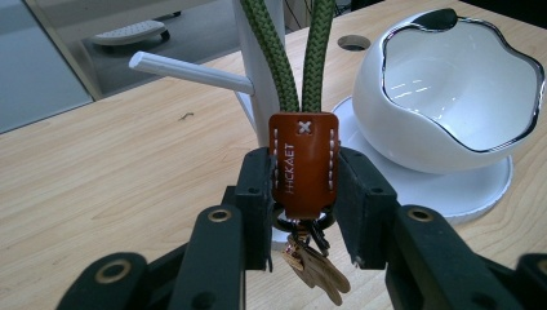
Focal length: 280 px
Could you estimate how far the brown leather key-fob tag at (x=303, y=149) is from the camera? 0.088 meters.
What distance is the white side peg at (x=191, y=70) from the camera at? 0.118 meters.
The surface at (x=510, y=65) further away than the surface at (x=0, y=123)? No.
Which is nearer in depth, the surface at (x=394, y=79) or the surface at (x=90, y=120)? The surface at (x=394, y=79).
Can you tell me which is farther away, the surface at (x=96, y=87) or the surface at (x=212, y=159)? The surface at (x=96, y=87).
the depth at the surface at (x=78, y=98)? 1.247 meters.
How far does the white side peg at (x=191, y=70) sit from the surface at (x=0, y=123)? 1.502 meters.
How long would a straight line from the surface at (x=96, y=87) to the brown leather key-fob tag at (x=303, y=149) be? 1.548 meters.
